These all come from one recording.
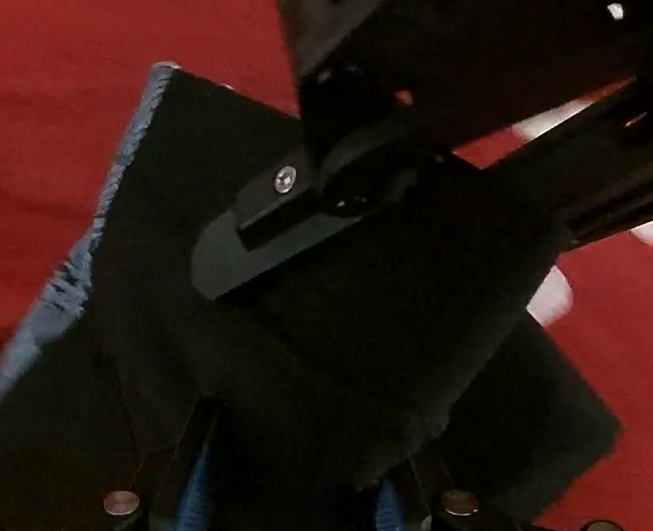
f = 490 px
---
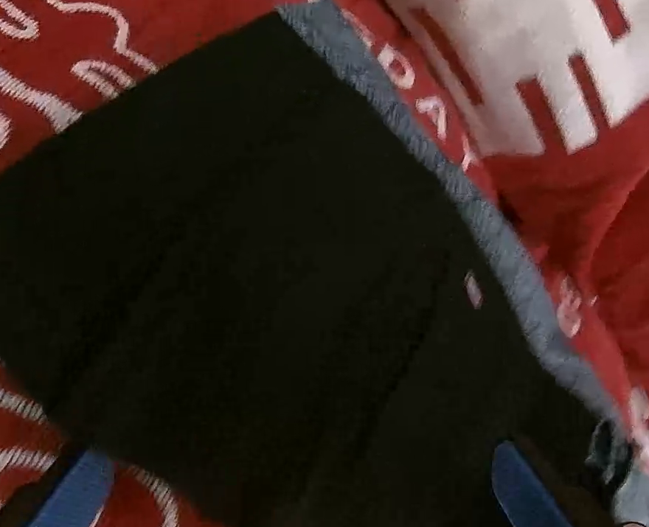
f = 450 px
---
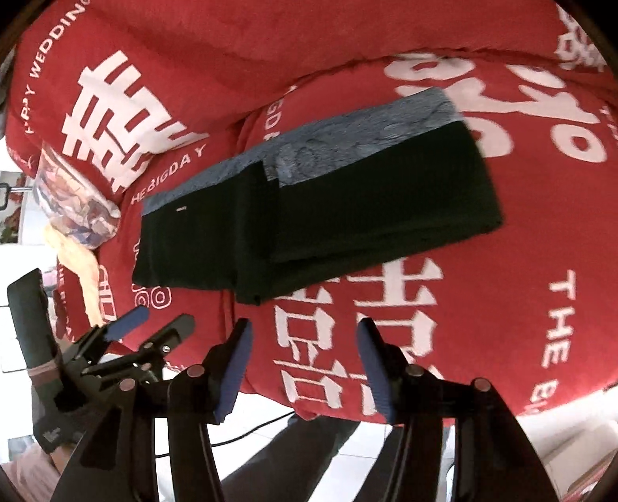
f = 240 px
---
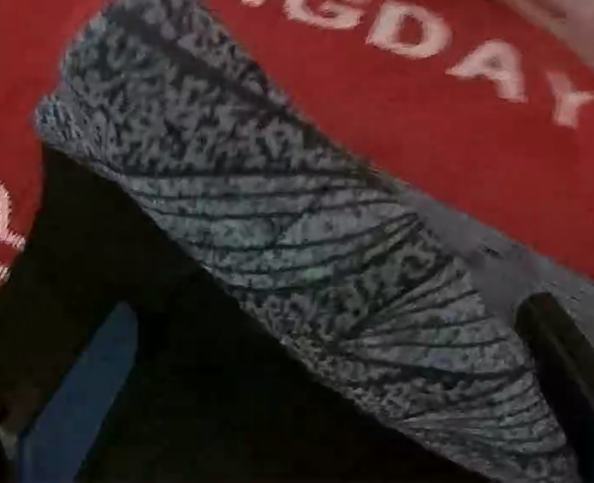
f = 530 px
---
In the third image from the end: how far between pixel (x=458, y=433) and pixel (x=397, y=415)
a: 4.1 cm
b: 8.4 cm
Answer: a
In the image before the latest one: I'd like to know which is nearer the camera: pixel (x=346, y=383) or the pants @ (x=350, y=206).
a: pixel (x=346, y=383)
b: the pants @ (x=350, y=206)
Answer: b
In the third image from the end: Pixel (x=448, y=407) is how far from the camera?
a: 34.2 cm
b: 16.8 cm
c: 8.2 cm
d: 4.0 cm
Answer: b
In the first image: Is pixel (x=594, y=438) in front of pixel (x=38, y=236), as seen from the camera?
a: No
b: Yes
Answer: b
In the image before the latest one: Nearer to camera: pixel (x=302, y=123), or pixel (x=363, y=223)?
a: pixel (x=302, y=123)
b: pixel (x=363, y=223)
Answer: b
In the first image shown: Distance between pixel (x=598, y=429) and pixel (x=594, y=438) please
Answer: 0.5 cm
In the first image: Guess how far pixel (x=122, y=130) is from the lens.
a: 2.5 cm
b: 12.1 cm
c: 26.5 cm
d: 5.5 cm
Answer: c
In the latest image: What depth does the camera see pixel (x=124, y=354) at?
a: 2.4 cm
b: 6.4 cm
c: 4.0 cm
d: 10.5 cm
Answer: d
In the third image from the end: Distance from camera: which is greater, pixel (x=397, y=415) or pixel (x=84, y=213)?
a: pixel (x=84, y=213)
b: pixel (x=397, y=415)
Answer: b
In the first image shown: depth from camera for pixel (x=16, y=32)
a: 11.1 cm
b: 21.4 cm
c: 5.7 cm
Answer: b
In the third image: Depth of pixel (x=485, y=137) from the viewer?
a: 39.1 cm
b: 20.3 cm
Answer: b
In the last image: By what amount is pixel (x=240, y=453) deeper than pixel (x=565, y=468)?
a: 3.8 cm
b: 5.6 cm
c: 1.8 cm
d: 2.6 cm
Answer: b
